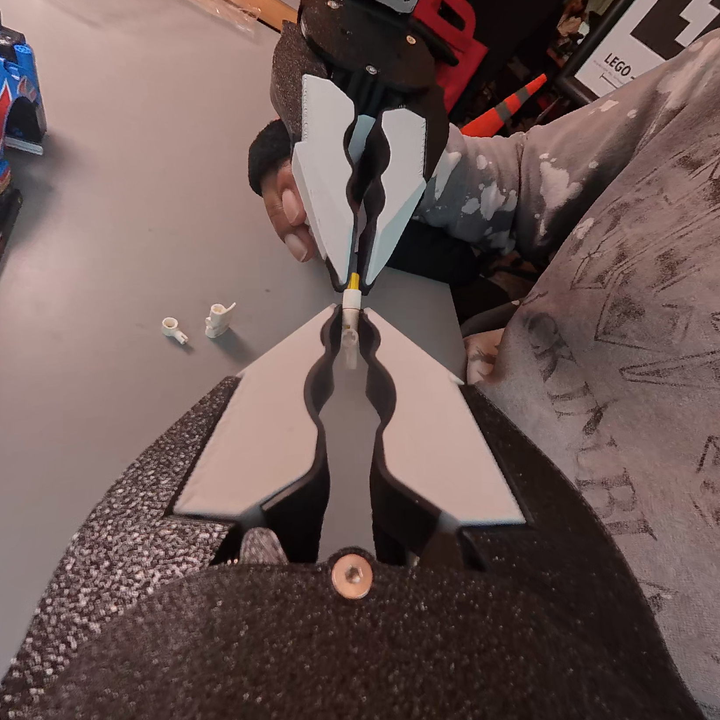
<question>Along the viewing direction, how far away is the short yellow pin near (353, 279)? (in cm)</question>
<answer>14.3cm</answer>
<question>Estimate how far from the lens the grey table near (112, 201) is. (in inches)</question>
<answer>8.7in</answer>
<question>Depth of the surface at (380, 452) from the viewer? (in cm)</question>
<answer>7.6cm</answer>
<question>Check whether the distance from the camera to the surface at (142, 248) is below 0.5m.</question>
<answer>yes</answer>
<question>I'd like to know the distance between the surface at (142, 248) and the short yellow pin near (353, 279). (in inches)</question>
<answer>6.1in</answer>
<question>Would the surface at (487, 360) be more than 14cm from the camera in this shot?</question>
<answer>yes</answer>
